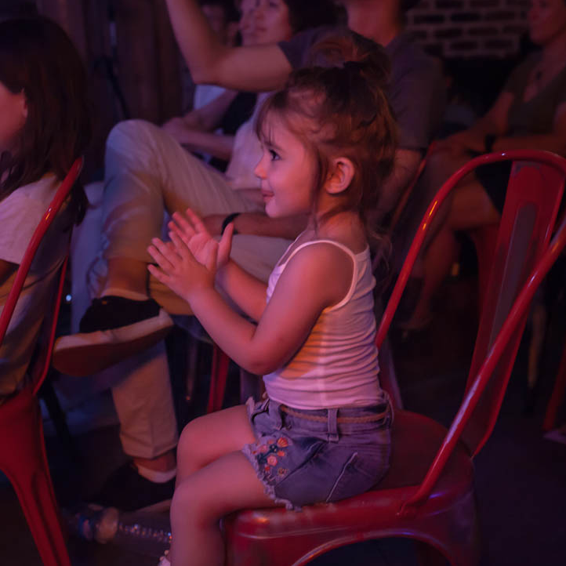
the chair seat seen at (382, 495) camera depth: 4.8 ft
